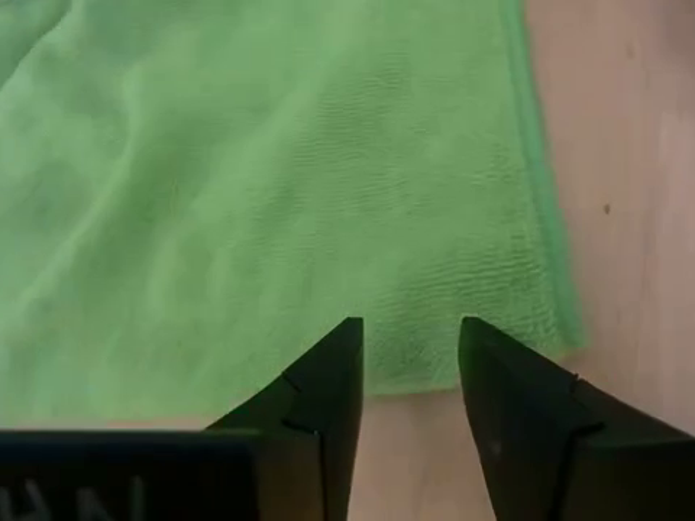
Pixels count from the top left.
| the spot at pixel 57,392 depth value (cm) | 16.1 |
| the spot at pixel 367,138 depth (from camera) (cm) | 14.7 |
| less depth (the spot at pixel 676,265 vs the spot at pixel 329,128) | spot at pixel 676,265 |
